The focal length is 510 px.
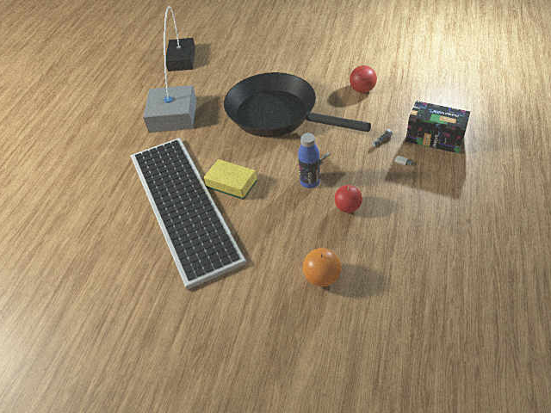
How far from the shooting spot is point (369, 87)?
1347 millimetres

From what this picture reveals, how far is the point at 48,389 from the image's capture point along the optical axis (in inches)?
35.73

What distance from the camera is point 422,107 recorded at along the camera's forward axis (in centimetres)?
120.3

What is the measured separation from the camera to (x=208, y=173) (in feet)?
3.867

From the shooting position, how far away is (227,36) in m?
1.631

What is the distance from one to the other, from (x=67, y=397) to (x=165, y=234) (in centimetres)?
36.2

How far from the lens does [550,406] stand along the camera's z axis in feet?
2.663

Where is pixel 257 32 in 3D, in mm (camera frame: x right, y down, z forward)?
(-56, -557, 1633)

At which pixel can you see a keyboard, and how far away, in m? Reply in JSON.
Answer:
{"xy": [187, 213], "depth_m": 1.132}

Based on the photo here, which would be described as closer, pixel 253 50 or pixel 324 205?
pixel 324 205

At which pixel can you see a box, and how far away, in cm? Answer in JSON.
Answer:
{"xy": [437, 126], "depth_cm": 117.1}

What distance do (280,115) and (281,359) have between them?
672 mm

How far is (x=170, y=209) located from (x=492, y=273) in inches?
27.00

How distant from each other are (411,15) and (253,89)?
1.999 feet

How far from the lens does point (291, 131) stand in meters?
1.300

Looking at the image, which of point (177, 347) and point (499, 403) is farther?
point (177, 347)

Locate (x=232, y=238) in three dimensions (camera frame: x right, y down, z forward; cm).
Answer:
(-9.1, 6.8, 107.5)

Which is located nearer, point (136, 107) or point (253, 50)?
point (136, 107)

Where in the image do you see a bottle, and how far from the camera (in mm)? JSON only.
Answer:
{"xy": [309, 162], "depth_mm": 1106}

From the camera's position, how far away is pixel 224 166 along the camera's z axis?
3.902ft

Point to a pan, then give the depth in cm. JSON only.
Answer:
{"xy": [277, 106], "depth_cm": 137.0}
